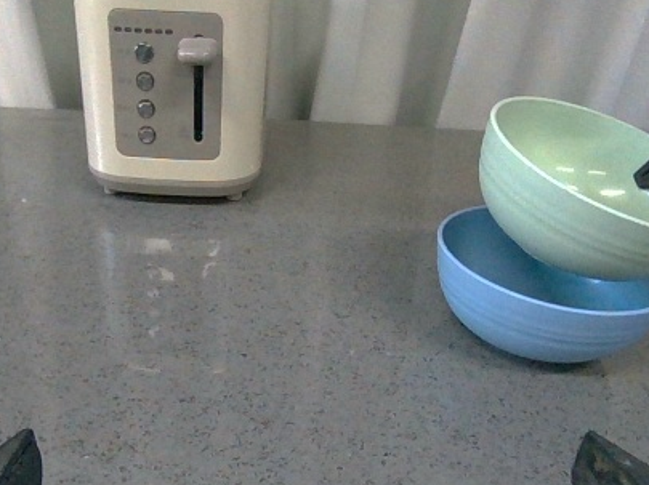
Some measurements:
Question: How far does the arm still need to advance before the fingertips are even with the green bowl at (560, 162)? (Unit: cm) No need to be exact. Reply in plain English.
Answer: Depth-wise, along the approach, the green bowl at (560, 162) lies in front of the fingers by 32 cm.

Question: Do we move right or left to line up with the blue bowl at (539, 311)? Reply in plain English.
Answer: The blue bowl at (539, 311) lies to the gripper's right.

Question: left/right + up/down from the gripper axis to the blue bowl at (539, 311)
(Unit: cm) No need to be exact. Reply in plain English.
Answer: In the gripper's frame, pointing the fingers straight at the blue bowl at (539, 311) calls for a shift of 14 cm to the right and 9 cm down.

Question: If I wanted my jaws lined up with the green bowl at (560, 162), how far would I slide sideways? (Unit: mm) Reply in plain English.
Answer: I need to move sideways to line up with the green bowl at (560, 162), and the move is 195 mm to the right.

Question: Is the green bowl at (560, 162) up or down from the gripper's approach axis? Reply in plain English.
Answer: In the tool frame, the vertical direction toward the green bowl at (560, 162) is down.

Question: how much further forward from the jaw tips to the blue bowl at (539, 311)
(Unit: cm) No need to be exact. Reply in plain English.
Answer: The gripper's remaining advance to be level with the blue bowl at (539, 311) is 21 cm.

